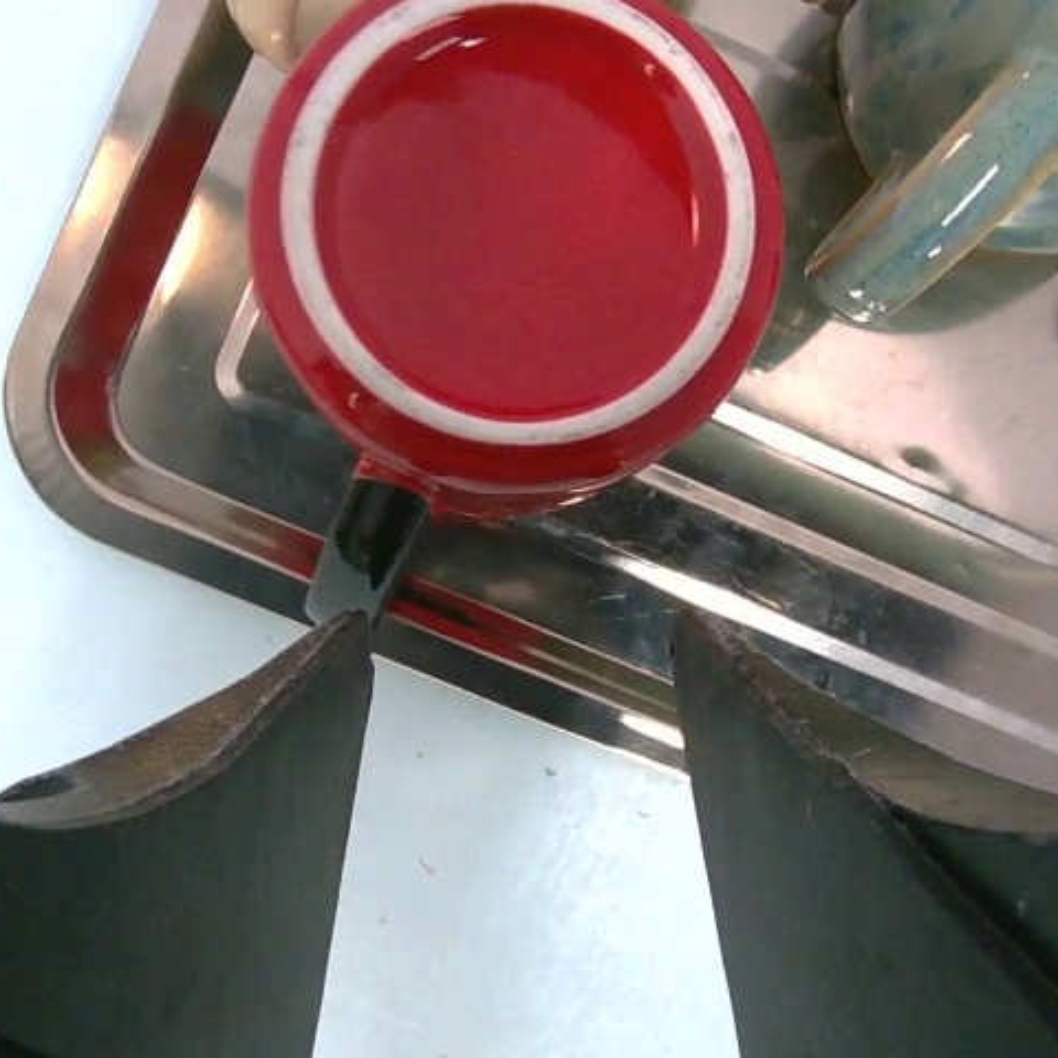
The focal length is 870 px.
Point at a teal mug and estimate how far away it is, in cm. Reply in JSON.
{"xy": [1039, 126], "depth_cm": 15.0}
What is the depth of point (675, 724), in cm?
21.1
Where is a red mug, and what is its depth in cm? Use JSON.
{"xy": [514, 208], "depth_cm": 12.9}
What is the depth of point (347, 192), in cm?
12.8
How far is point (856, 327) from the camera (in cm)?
21.7
